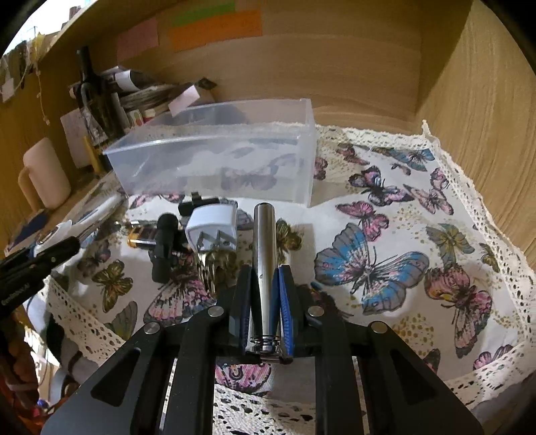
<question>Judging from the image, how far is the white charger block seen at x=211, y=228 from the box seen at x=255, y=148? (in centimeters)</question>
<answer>8.2cm</answer>
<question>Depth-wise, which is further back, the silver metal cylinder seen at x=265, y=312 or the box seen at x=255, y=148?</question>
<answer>The box</answer>
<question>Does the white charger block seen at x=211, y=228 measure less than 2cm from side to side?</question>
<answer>Nope</answer>
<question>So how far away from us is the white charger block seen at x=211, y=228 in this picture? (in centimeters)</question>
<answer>13.8cm</answer>
